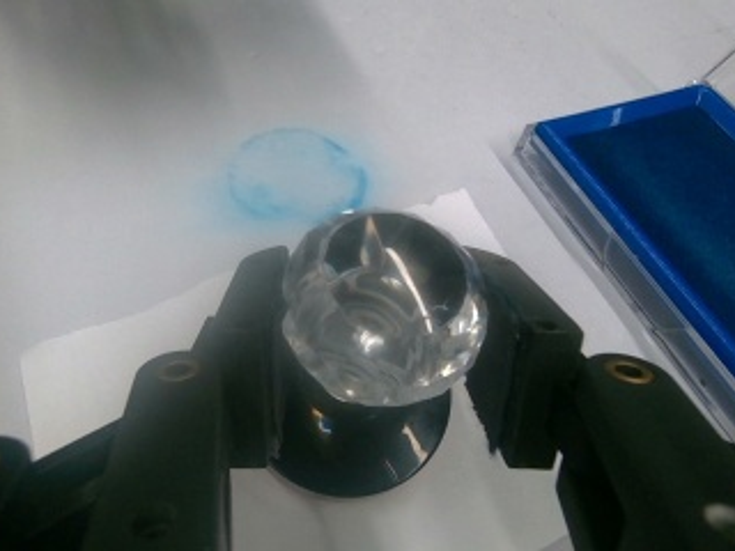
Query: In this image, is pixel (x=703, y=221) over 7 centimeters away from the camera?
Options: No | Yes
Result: Yes
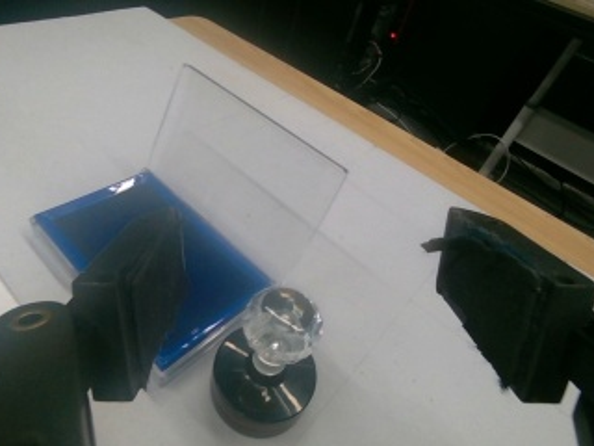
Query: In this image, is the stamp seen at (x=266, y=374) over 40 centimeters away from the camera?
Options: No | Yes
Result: No
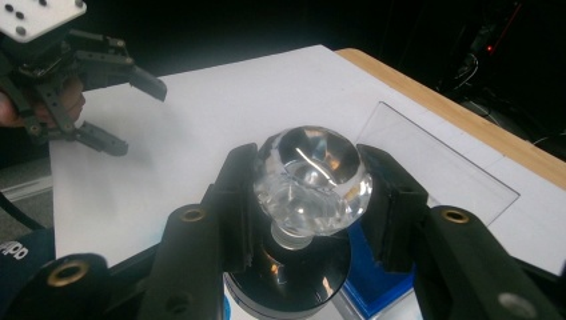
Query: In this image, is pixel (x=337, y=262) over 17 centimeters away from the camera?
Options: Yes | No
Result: No
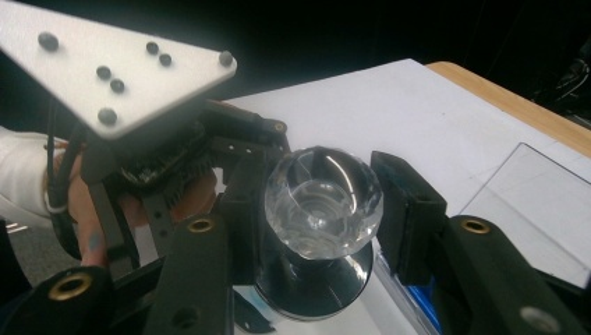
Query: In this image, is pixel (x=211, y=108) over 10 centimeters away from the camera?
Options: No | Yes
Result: Yes
